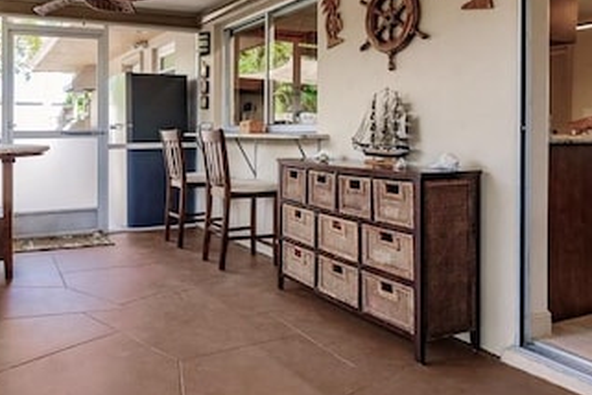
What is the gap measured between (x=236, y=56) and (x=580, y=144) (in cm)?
331

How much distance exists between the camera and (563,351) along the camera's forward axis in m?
2.68

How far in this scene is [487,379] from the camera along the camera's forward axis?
2.51 meters

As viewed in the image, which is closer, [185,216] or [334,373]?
[334,373]

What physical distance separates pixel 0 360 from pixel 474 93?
8.44ft

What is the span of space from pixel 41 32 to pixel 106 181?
1.62 m

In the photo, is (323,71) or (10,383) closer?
(10,383)

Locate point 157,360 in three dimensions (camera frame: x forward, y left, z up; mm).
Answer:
(2416, 635, -723)

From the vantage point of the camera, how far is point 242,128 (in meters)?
4.90

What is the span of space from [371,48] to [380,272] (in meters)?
1.43

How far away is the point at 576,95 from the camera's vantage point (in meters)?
7.62

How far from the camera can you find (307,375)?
7.84 feet

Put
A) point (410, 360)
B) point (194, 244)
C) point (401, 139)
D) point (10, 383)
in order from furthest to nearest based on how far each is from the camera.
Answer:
1. point (194, 244)
2. point (401, 139)
3. point (410, 360)
4. point (10, 383)

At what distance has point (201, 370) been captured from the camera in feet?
7.75

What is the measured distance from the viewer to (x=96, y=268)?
152 inches

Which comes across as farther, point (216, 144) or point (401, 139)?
point (216, 144)

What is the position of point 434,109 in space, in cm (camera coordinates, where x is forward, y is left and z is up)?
(300, -73, 49)

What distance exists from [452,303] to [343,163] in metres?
0.93

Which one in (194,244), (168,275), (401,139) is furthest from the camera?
(194,244)

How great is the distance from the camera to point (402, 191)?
8.54 ft

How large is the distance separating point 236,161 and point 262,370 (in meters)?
2.88

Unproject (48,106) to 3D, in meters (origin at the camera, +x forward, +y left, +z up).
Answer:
(4.81, 2.43, 0.89)

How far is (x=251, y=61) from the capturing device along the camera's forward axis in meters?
5.08
